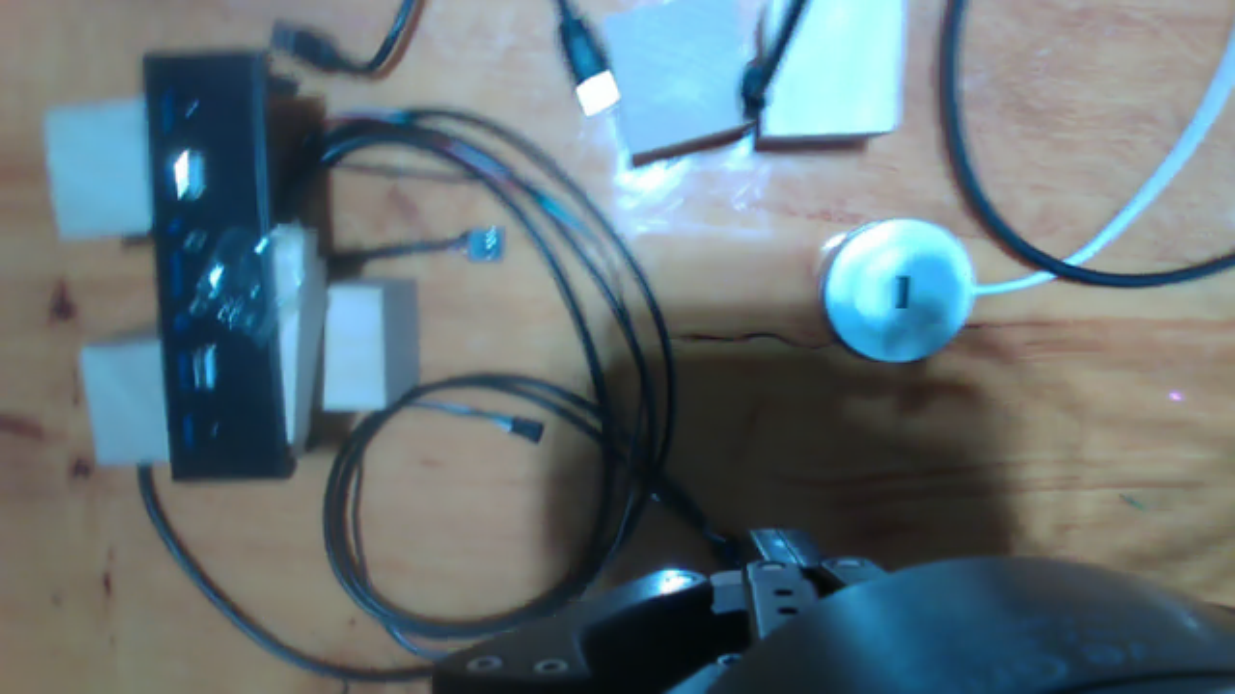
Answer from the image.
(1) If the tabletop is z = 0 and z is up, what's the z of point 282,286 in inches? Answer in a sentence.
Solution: Measured up from the tabletop, point 282,286 is at 3.1in.
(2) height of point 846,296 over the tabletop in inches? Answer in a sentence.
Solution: Point 846,296 is 0.8in above the tabletop.
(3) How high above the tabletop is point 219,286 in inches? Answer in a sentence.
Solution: Point 219,286 is 3.3in above the tabletop.
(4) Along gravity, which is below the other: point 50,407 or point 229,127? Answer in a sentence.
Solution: The one that's lower is point 50,407.
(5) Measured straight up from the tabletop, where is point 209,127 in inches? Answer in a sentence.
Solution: Point 209,127 is 3.1in above the tabletop.
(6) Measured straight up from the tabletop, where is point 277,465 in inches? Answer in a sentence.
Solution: Relative to the tabletop, the height of point 277,465 is 3.3in.
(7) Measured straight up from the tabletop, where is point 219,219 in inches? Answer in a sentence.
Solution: Relative to the tabletop, the height of point 219,219 is 3.2in.
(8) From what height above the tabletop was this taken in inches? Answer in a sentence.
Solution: The lens's height over the tabletop is 15.1in.
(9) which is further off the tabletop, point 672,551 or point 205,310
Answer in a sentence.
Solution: Of point 672,551 and point 205,310, point 205,310 is higher.
